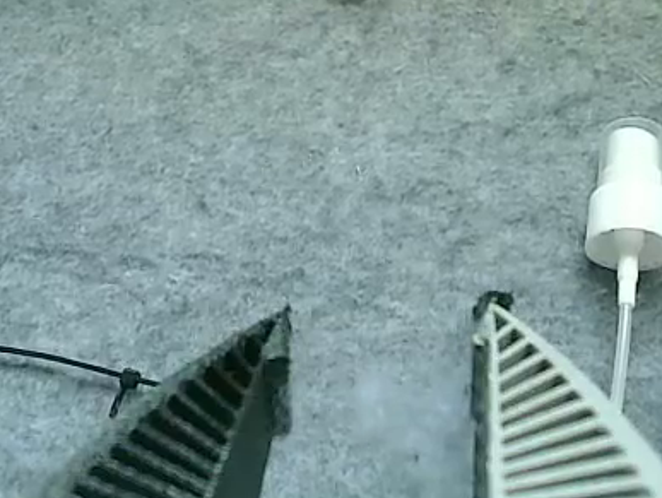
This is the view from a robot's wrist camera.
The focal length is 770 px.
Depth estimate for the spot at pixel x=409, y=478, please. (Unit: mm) 202 mm.
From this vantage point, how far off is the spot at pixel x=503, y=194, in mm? 237 mm.
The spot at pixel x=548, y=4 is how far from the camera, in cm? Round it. 27 cm.
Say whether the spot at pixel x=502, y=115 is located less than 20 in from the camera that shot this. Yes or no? Yes.
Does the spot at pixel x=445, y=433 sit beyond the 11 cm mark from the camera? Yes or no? Yes.
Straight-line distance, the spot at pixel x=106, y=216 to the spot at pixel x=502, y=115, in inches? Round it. 5 in.
